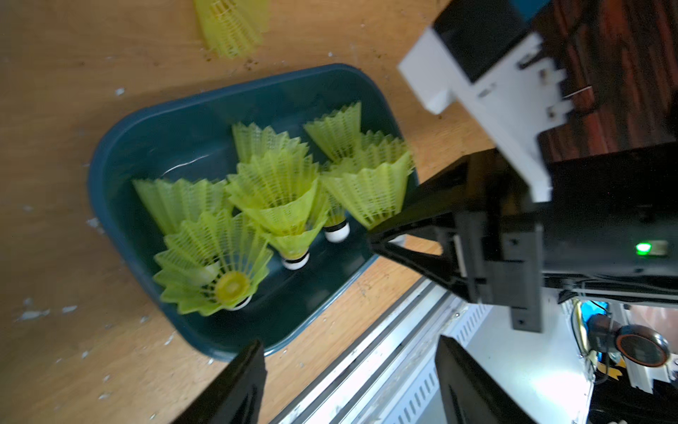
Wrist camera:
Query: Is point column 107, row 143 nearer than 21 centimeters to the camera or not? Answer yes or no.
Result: Yes
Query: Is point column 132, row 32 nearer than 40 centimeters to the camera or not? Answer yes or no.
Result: Yes
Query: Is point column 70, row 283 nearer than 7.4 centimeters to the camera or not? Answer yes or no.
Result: No
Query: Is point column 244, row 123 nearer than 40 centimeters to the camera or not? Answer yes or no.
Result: Yes
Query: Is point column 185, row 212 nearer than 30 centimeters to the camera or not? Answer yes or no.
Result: Yes
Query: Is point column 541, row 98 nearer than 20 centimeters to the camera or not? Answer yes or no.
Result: Yes
